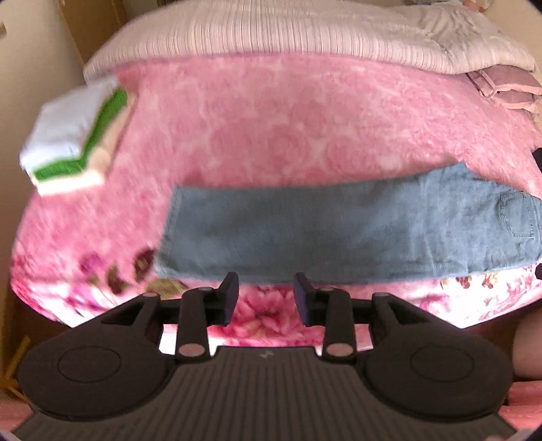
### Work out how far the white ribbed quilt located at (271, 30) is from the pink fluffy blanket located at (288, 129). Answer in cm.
40.2

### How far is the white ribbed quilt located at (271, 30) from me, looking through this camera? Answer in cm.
63.4

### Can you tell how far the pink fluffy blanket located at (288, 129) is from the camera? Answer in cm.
53.7

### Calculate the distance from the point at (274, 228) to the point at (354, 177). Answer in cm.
19.7

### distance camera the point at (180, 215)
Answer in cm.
41.4

